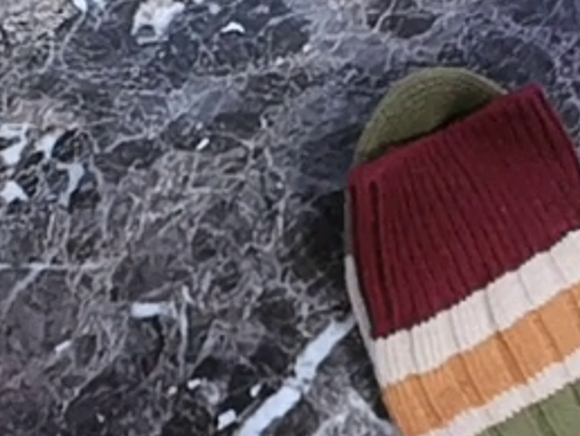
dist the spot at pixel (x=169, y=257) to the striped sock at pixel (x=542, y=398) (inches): 3.9
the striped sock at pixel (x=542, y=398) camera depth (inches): 7.0
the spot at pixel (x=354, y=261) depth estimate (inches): 7.2
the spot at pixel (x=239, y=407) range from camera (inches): 7.4
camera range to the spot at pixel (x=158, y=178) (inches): 7.9
